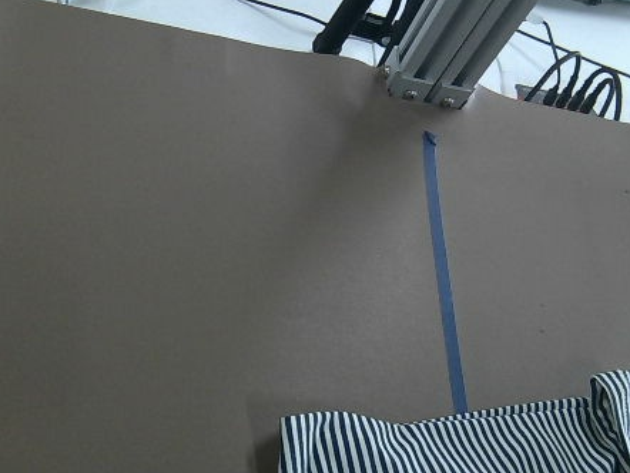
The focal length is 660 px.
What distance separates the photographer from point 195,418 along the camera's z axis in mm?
366

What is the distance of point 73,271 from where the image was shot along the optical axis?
1.267ft

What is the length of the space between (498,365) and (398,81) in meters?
0.227

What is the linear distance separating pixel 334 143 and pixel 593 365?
24.5 centimetres

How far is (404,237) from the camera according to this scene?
0.470 meters

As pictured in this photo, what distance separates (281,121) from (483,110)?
0.592 ft

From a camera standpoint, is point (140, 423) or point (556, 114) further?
point (556, 114)

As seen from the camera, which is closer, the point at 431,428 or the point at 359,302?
the point at 431,428

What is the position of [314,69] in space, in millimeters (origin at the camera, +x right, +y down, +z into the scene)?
(0, -129, 521)

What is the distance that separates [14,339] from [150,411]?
8.2 centimetres

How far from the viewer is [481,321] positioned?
17.91 inches

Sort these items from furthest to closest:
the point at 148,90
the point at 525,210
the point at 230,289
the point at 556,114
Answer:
the point at 556,114, the point at 525,210, the point at 148,90, the point at 230,289

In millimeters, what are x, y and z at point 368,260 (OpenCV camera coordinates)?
(36, 16, 452)

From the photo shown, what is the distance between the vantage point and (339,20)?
2.072 feet

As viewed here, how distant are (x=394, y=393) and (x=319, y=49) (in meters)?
0.379

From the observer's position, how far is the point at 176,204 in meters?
0.428

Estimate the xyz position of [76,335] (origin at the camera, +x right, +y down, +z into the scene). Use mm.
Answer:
(-133, 55, 369)

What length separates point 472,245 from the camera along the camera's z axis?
19.09 inches

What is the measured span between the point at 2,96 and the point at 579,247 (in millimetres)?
426

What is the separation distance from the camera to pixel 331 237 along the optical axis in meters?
0.451

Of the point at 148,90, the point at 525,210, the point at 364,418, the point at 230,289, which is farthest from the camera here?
the point at 525,210

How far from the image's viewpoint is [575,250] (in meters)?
0.514

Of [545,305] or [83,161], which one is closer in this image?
[83,161]
